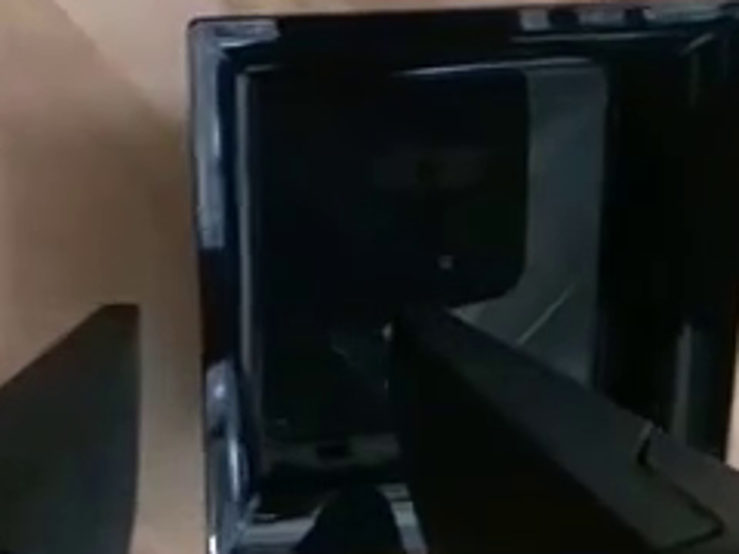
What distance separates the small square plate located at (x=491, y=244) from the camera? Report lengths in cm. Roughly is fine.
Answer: Estimated at 12 centimeters.
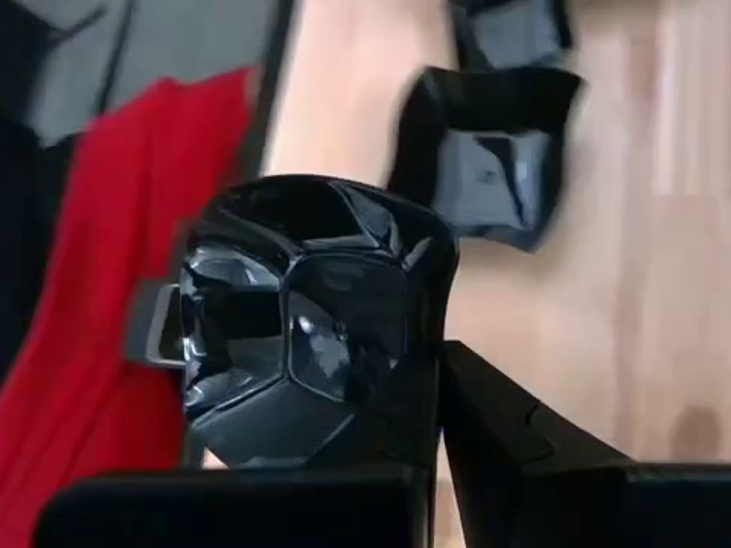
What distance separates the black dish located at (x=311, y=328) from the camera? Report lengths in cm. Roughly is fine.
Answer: Estimated at 12 centimeters.
